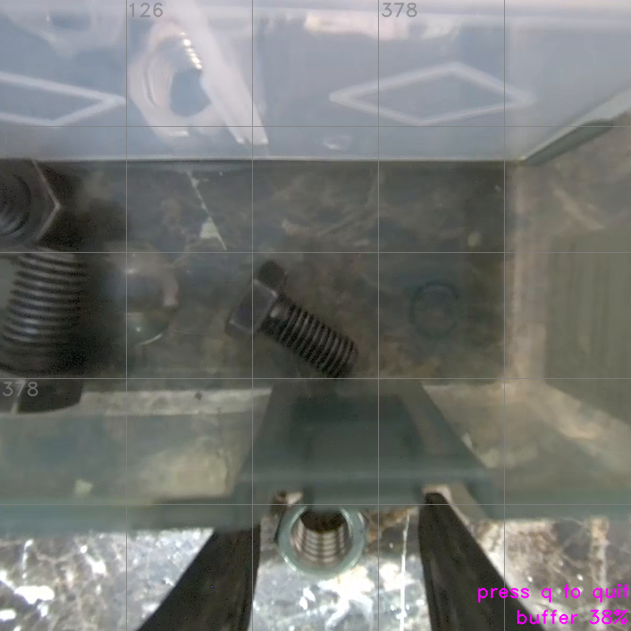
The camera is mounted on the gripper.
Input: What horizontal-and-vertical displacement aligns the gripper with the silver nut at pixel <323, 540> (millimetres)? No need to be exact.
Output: 4 millimeters to the left / 11 millimeters down
